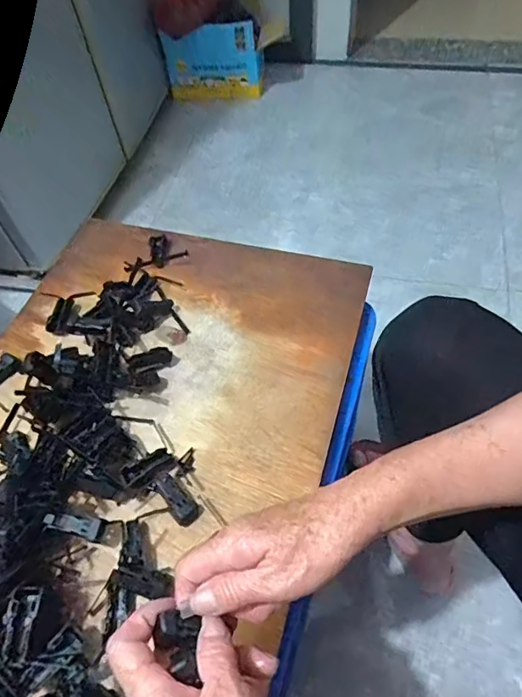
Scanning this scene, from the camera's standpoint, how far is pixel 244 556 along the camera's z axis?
11.35 inches

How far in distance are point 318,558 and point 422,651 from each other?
480 mm

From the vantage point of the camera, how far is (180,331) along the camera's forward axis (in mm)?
552

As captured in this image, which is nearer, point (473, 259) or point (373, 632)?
point (373, 632)

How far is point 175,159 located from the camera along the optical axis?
125.0 cm

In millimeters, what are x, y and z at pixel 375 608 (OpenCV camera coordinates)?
(155, 350, 648)

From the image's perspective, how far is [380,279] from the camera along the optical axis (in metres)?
0.99

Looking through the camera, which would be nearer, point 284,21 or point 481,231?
point 481,231

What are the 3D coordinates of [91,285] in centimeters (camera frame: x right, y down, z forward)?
(-21.0, -7.8, 59.6)

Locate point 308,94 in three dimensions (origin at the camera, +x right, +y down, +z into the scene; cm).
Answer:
(14.2, -75.4, 142.7)

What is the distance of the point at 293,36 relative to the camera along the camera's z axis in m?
1.42

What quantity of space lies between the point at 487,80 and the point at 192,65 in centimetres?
84.1

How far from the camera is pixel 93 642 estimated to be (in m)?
0.38

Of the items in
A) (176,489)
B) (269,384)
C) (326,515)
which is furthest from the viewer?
(269,384)

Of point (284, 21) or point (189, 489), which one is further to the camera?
point (284, 21)

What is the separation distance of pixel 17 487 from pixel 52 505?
0.04 meters

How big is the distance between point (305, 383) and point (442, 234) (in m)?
0.71

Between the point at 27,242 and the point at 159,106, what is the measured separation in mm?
629

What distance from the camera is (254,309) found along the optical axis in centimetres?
56.5

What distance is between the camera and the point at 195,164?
4.087ft

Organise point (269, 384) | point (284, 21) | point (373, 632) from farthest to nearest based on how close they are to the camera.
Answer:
1. point (284, 21)
2. point (373, 632)
3. point (269, 384)

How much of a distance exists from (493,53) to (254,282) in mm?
1334

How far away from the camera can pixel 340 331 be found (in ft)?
1.77
